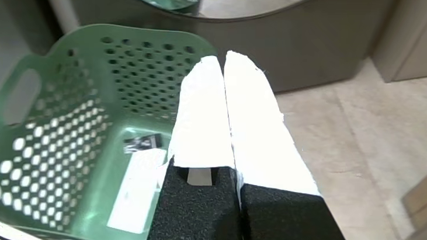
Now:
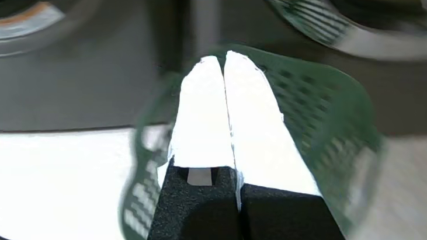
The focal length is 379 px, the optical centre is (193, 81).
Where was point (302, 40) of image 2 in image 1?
[154, 11]
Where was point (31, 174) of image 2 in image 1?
out of view
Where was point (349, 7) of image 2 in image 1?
out of view
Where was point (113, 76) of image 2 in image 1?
out of view
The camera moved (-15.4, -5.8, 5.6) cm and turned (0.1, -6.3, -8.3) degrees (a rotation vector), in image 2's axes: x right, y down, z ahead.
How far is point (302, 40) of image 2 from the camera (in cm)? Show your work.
In image 1: (154, 11)
Lens distortion: small
Without the rotation = (154, 11) rotated by (-0.1, 6.3, 8.3) degrees = (206, 10)
Disparity in x = 206 - 302 = -96 px
Pixels from centre = 206 - 193 = 13 px
Depth = (focal length · move right - pixels from centre · move ahead) / disparity = (379 · (-15.4) - 13 · 5.6) / (-96) = (-5836.6 - 72.8) / (-96) = -5909.4 / (-96) = 61.6 cm
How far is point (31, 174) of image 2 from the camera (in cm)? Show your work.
In image 1: out of view, so can't triangulate
Estimated depth ≈ 85.4 cm
